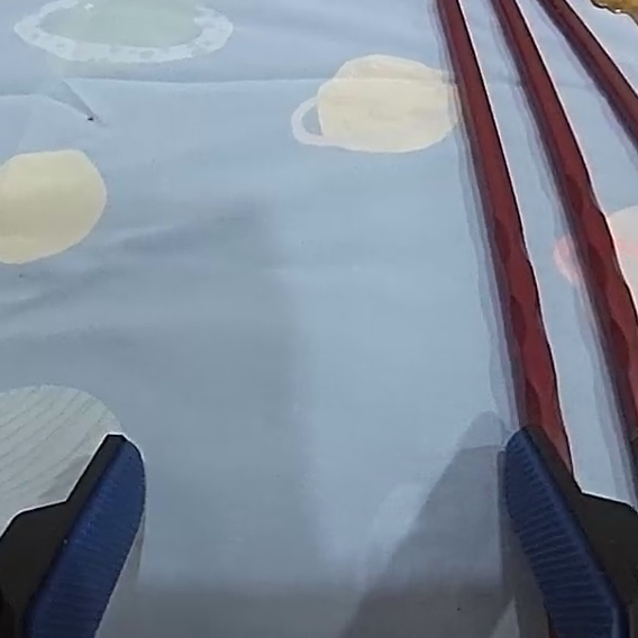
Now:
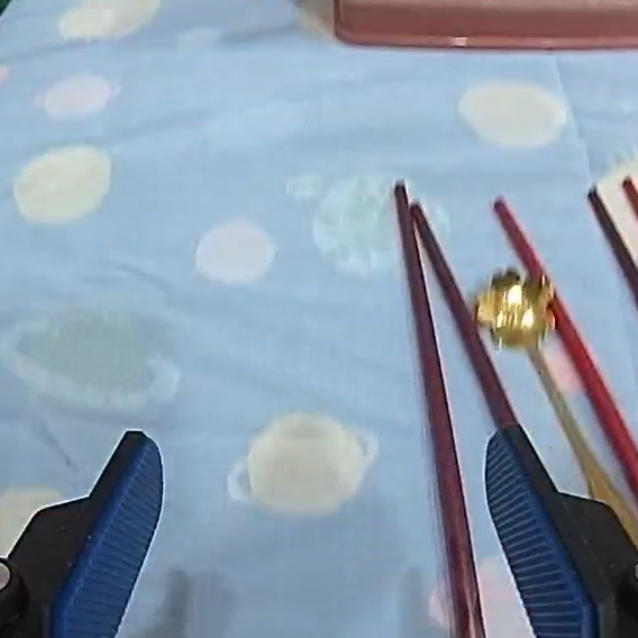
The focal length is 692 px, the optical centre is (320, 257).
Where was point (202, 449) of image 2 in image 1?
[260, 95]
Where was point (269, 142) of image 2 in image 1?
out of view
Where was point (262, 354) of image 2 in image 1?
[330, 4]
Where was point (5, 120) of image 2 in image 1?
out of view
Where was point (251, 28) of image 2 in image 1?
out of view
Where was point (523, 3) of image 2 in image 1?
out of view
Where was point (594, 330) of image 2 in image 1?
out of view
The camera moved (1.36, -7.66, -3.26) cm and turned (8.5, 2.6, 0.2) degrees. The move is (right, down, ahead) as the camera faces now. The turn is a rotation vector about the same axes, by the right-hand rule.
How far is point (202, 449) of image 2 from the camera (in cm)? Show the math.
Match in image 1: (260, 95)
Lens distortion: too large to triangulate
Depth ≈ 21.1 cm
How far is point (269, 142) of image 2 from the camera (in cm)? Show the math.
Match in image 1: out of view, so can't triangulate
Depth ≈ 29.7 cm
